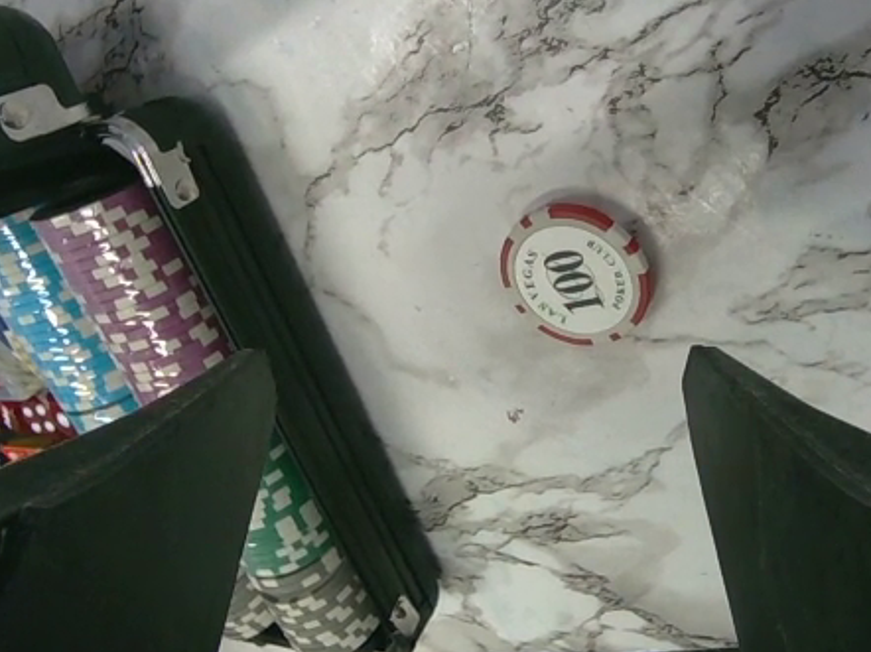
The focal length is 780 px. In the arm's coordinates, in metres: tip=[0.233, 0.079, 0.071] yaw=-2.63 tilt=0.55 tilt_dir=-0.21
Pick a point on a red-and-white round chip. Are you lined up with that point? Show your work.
Red-and-white round chip: at (576, 274)
Spot straight below the gripper: (576, 243)
Error right in the picture: about 0.000 m
Error up in the picture: about -0.008 m
Picture right, in the arm's axes = (cos(yaw), sin(yaw)) = (cos(-2.63), sin(-2.63)) = (-0.872, -0.490)
Picture up, in the arm's axes = (-sin(yaw), cos(yaw)) = (0.490, -0.872)
Move = error right * picture right + error up * picture up = 0.000 * (-0.872, -0.490) + (-0.008) * (0.490, -0.872) = (-0.004, 0.007) m
Goal = tip + move = (0.233, 0.079) + (-0.004, 0.007) = (0.229, 0.086) m
Length of the move = sqrt((-0.004)^2 + 0.007^2) = 0.008 m
Lined up (within 0.02 m)? 0.008 < 0.02, so yes
